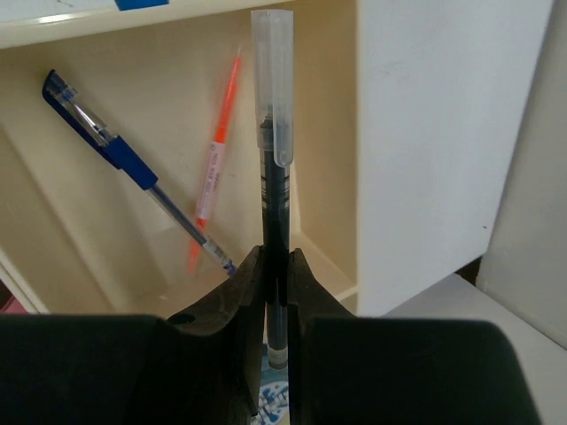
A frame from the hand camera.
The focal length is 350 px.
distance from the dark pen at x=274, y=151 to the wooden tray at x=329, y=133 is roughly 83 millimetres
Straight-line distance, the orange pen at x=216, y=159 to the blue ballpoint at x=124, y=159: 53 millimetres.
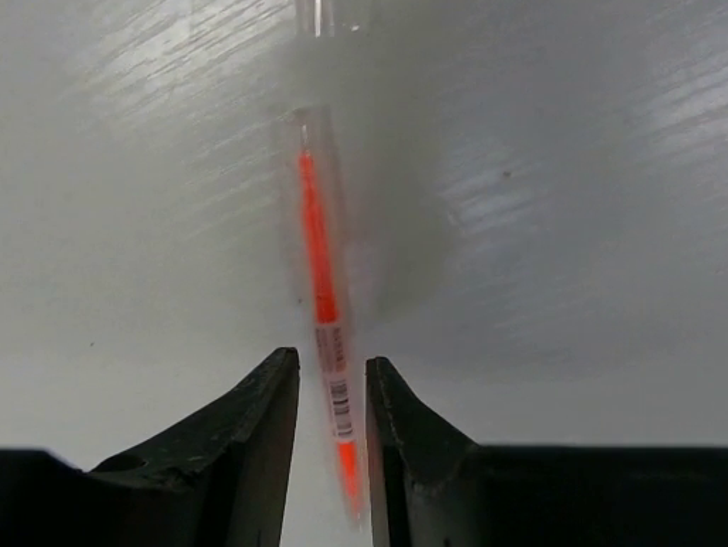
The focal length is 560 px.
distance from pixel x=703, y=390 to the orange pen at x=323, y=262 is roughly 125 millimetres
Straight-line distance, pixel x=176, y=201 to pixel x=187, y=132: 19 millimetres.
